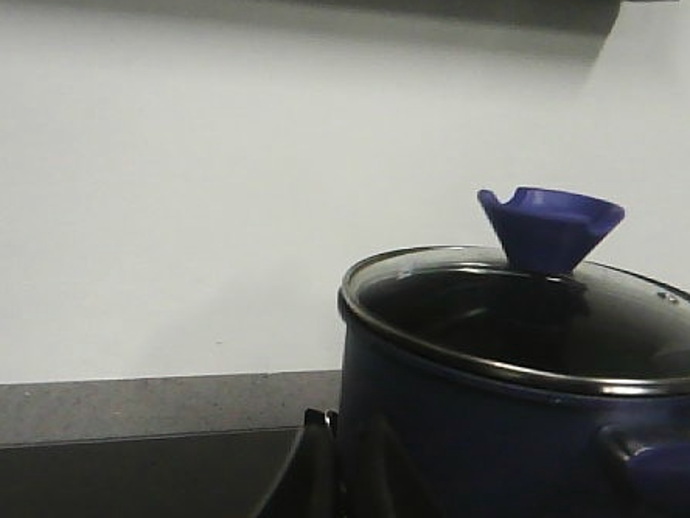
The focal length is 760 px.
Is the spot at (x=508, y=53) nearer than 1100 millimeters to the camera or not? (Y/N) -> Y.
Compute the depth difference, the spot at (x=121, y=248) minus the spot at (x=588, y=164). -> -99 millimeters.
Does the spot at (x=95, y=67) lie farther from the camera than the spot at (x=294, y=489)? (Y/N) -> Y.
